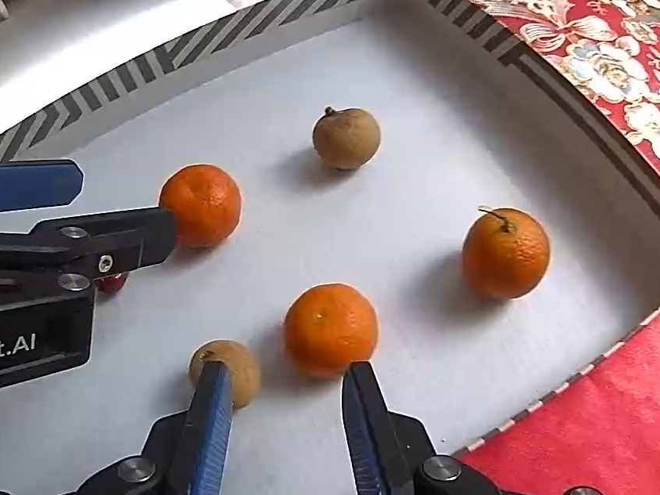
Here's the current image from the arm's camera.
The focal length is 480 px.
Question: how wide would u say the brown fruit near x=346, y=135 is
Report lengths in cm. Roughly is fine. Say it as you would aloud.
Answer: three centimetres

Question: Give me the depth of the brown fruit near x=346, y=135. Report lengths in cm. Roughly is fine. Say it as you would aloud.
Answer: nineteen centimetres

